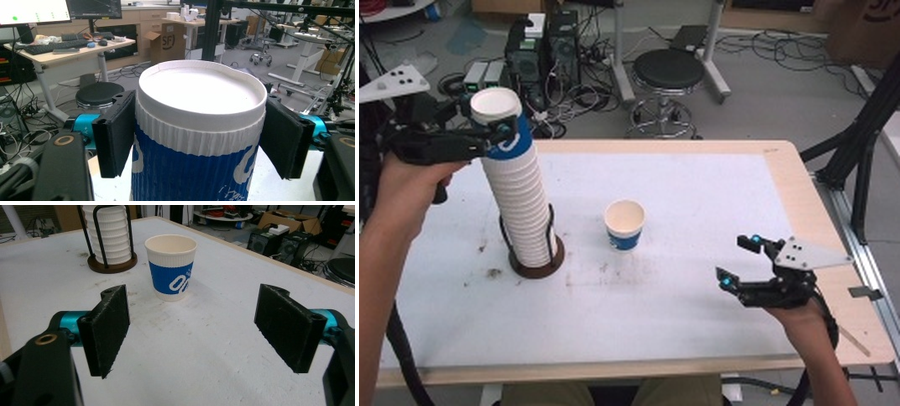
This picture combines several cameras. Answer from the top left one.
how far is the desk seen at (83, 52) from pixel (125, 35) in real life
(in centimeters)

About 147.9 centimeters

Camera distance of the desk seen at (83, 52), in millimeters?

About 1286 millimeters

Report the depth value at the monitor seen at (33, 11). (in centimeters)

About 127.5 centimeters

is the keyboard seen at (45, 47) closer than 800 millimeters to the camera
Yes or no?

No

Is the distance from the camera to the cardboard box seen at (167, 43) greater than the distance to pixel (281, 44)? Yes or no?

No

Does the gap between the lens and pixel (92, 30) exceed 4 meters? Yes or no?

No

